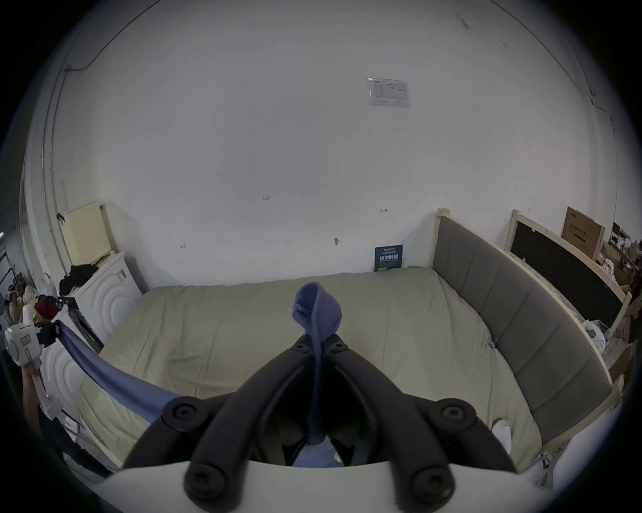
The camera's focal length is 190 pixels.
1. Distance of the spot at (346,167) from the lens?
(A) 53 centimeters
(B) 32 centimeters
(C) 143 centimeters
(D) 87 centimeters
(D) 87 centimeters
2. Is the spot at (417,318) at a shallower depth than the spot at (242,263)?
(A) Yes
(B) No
(A) Yes
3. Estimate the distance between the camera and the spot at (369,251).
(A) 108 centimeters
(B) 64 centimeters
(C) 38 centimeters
(A) 108 centimeters
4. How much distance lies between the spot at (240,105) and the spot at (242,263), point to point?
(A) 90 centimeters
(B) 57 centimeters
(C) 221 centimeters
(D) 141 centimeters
(A) 90 centimeters
